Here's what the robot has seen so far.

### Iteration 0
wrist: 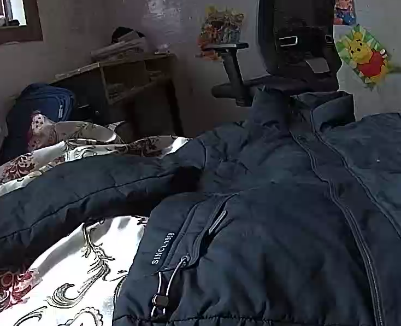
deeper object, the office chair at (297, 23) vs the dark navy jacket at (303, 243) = office chair

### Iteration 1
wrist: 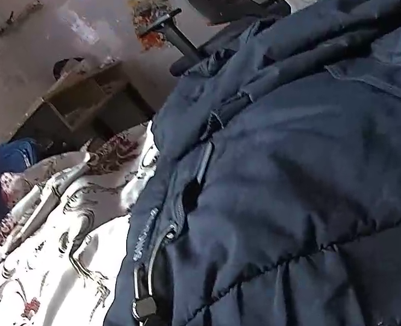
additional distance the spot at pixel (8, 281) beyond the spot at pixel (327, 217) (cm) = 30
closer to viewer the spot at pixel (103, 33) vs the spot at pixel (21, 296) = spot at pixel (21, 296)
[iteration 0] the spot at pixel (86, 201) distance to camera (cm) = 48

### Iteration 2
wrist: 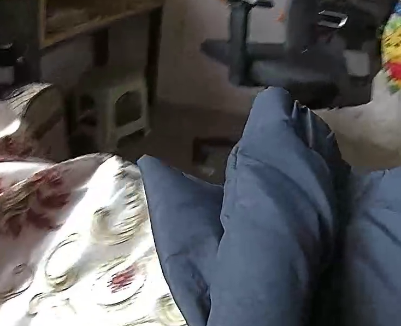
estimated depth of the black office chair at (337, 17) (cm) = 79
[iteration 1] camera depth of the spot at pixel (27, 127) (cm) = 99
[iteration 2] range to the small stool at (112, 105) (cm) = 139
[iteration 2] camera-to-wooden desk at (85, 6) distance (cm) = 92
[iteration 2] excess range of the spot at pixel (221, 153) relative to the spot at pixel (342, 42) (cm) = 65
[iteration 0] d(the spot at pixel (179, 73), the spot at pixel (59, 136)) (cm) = 147
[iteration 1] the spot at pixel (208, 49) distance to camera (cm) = 123
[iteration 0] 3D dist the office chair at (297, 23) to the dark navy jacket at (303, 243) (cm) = 122
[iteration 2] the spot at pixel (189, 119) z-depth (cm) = 178
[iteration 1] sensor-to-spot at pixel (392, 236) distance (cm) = 10
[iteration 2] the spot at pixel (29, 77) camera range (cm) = 67
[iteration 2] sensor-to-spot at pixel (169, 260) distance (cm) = 14
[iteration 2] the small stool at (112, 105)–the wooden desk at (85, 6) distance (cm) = 53
